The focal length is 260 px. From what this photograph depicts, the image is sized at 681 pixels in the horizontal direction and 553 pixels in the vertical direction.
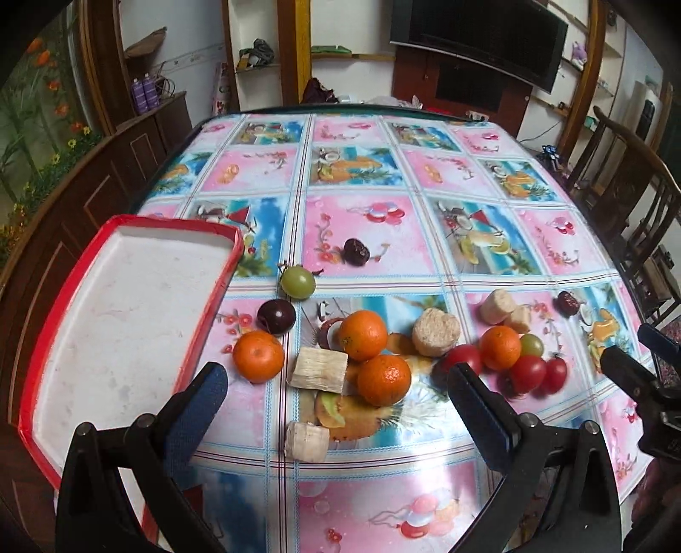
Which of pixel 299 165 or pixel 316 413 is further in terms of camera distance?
pixel 299 165

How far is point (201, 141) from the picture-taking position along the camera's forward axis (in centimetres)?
39.0

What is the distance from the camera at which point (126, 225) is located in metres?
0.236

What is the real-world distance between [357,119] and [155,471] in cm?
59.3

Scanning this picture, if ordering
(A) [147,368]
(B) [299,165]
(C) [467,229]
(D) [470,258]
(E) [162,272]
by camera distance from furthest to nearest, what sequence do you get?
(B) [299,165] > (C) [467,229] > (D) [470,258] > (E) [162,272] > (A) [147,368]

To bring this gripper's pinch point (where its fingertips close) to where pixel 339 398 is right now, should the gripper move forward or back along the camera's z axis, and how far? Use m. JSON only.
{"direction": "forward", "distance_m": 0.040}

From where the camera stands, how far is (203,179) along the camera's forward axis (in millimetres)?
320

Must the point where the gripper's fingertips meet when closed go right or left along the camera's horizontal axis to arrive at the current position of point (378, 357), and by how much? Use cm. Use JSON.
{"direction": "right", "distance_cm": 2.5}

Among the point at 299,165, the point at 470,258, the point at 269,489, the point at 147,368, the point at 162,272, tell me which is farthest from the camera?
the point at 299,165

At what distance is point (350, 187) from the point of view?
1.015 feet

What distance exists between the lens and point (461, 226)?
0.903 feet

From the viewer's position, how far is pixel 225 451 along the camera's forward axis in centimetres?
14.4

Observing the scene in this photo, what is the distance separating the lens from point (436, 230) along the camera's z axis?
0.269 m

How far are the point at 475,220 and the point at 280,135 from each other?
359 mm

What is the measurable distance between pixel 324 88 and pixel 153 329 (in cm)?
155.4

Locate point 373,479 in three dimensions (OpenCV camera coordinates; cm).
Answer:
(2.3, 12.5, 13.8)

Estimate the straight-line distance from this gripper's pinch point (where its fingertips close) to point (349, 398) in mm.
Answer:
59

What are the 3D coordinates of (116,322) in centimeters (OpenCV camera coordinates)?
(-21.3, 3.4, 18.4)

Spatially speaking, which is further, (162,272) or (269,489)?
(162,272)

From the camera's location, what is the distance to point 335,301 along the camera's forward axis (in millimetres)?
216

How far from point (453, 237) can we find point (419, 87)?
4.964ft

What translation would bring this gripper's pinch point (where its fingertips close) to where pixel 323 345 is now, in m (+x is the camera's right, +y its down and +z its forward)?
(-0.011, 0.009, 0.064)

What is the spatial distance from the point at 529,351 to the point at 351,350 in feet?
0.490

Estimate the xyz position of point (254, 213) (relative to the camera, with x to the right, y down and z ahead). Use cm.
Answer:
(-9.6, -8.5, 28.1)

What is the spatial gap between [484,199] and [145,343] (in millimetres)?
432

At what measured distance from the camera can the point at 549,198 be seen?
31.6 cm
